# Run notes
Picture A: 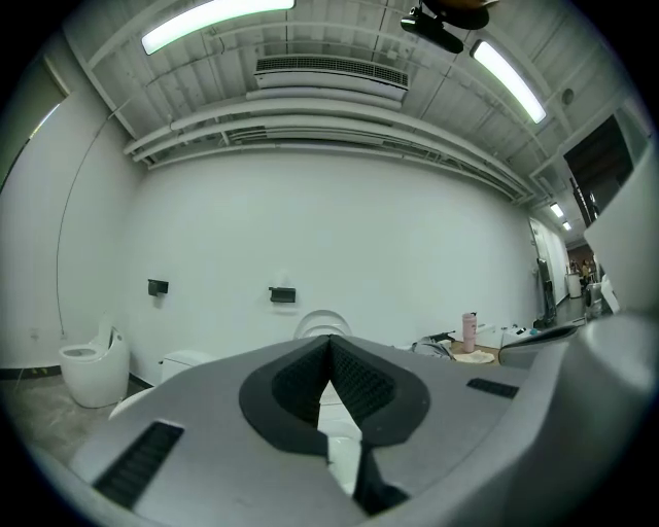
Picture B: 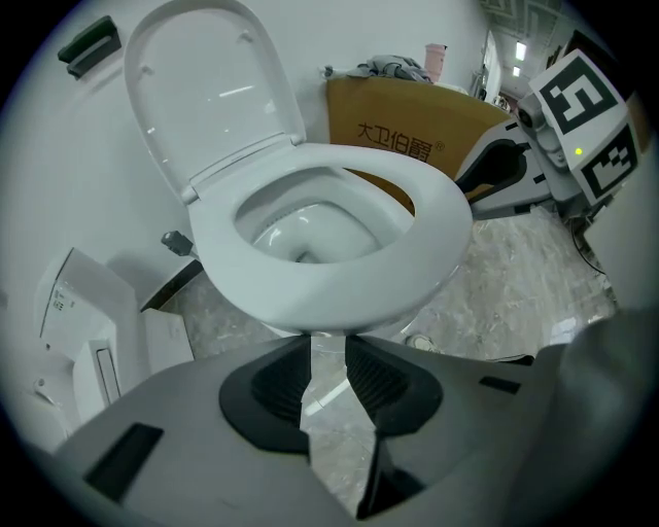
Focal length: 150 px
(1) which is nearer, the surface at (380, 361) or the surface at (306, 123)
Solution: surface at (380, 361)
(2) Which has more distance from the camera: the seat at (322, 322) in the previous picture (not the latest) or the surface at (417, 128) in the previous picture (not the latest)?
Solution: surface at (417, 128) in the previous picture (not the latest)
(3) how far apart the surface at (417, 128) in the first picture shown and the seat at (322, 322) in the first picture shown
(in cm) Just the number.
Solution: 186.1
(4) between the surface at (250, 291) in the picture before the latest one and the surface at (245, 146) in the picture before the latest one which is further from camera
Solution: surface at (245, 146) in the picture before the latest one
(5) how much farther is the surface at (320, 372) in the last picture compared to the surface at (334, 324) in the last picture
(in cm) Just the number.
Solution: 40.8
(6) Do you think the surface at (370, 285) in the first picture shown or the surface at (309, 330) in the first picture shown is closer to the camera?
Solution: surface at (309, 330) in the first picture shown
